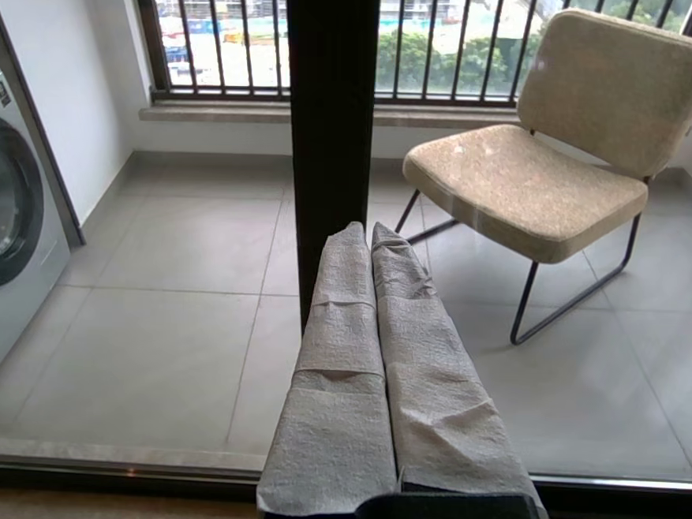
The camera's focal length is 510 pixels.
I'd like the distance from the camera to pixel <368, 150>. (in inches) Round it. 23 in
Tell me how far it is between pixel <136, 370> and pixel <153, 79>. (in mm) 1231 mm
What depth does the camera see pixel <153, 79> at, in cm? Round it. 205 cm
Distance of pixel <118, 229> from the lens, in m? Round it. 1.82 m
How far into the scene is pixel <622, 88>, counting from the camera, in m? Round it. 1.45 m
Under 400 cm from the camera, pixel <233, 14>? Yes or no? yes
